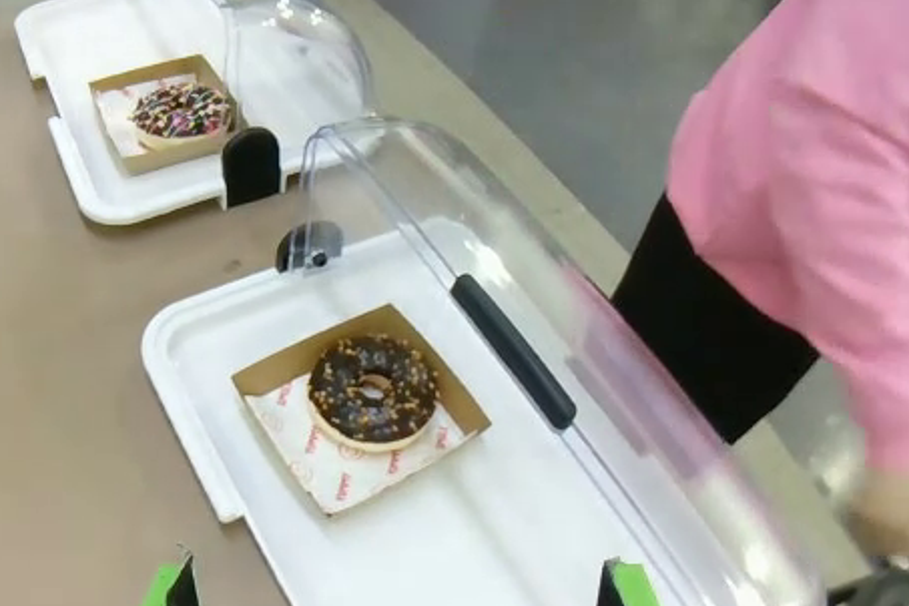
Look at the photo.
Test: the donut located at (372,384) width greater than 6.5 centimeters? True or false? True.
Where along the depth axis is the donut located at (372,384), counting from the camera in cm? 52.5
